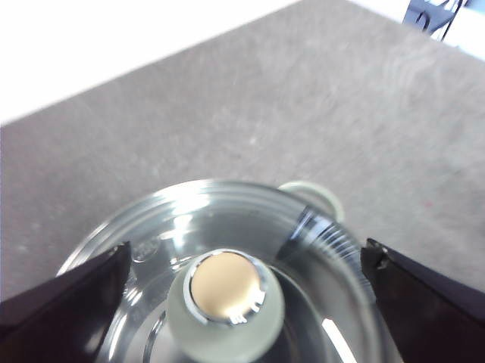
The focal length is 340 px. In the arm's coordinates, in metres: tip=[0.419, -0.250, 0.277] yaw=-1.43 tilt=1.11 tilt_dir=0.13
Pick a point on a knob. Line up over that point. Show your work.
Knob: at (225, 303)
Spot straight below the gripper: (244, 335)
Offset right in the picture ≈ -0.011 m
Offset up in the picture ≈ 0.009 m
Picture right, in the arm's axes = (cos(yaw), sin(yaw)) = (cos(-1.43), sin(-1.43)) = (0.140, -0.990)
Picture up, in the arm's axes = (-sin(yaw), cos(yaw)) = (0.990, 0.140)
Move = offset right × picture right + offset up × picture up = -0.011 × (0.140, -0.990) + 0.009 × (0.990, 0.140) = (0.007, 0.012) m
Target = tip + move = (0.419, -0.250) + (0.007, 0.012) = (0.426, -0.238) m
Distance to move = √(0.007² + 0.012²) = 0.014 m
Lined up before the move (within 0.02 m)? 0.014 < 0.02, so yes
